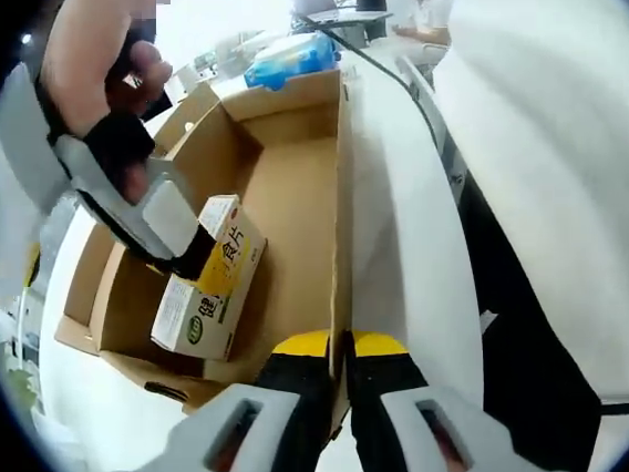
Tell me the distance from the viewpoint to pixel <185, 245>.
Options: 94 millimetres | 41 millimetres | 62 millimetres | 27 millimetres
94 millimetres
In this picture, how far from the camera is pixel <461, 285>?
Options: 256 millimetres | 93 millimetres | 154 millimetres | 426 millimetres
154 millimetres
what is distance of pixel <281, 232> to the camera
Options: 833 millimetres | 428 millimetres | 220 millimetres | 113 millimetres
220 millimetres
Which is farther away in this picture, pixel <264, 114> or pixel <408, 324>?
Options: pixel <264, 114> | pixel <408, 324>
pixel <264, 114>
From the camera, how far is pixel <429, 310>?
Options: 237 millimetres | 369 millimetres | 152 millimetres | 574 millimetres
152 millimetres
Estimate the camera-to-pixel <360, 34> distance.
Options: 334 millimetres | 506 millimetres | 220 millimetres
506 millimetres
